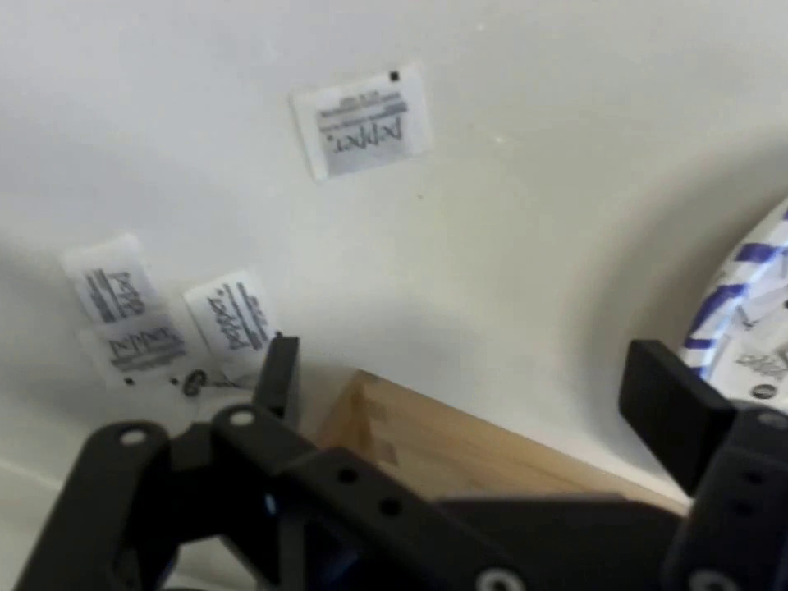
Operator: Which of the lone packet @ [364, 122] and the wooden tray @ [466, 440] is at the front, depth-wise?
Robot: the lone packet
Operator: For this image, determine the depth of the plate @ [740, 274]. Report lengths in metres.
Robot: 0.179 m
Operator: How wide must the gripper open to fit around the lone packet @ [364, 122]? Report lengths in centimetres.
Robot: 2.6 cm
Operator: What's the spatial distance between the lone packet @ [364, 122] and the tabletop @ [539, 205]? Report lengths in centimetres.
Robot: 6.6 cm
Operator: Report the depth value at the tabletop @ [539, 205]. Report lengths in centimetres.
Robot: 20.1 cm
